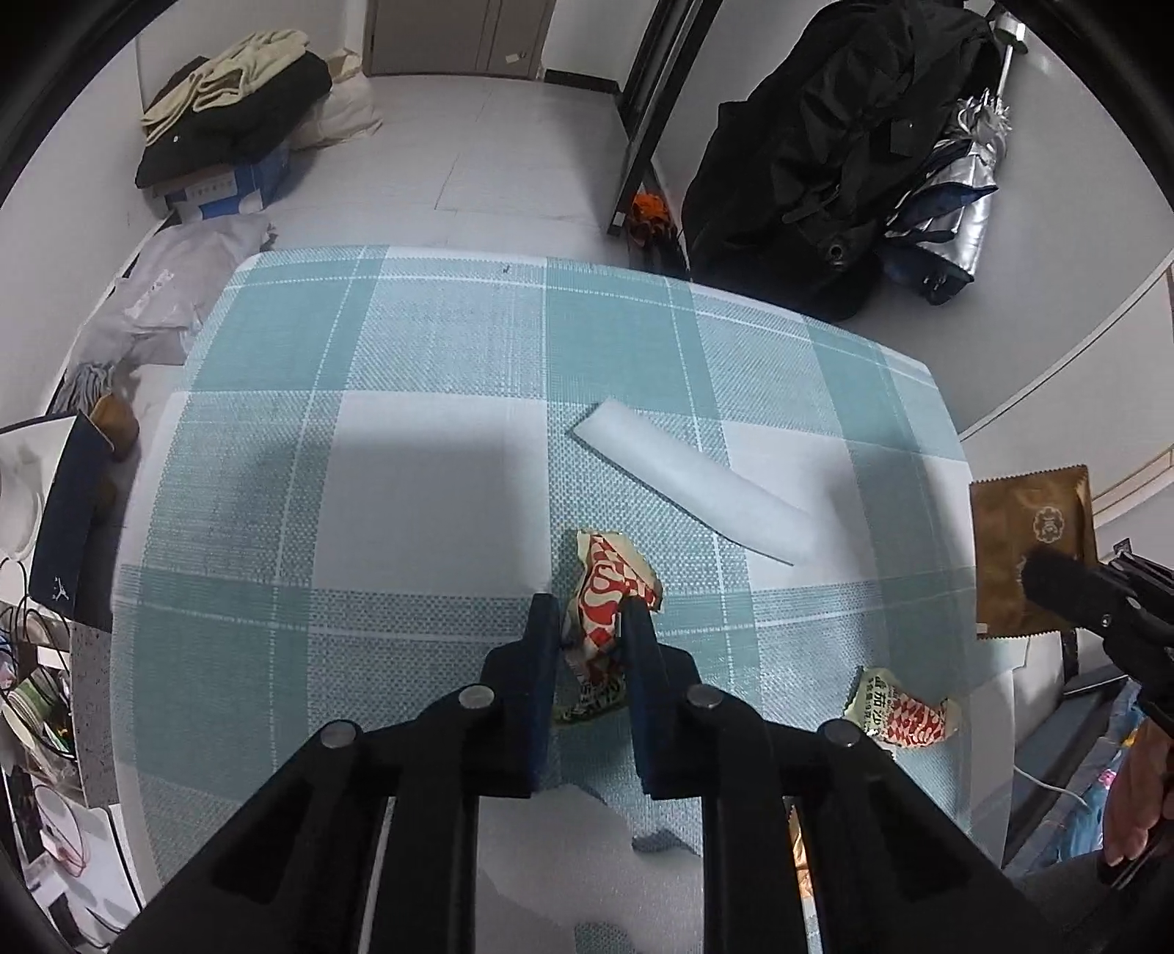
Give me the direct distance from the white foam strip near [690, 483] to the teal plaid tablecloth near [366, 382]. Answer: Just about 12.0cm.
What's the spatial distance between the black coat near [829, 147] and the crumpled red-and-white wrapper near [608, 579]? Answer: I get 36.7cm.
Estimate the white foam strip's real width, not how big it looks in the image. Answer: I'd put it at 2.2cm.
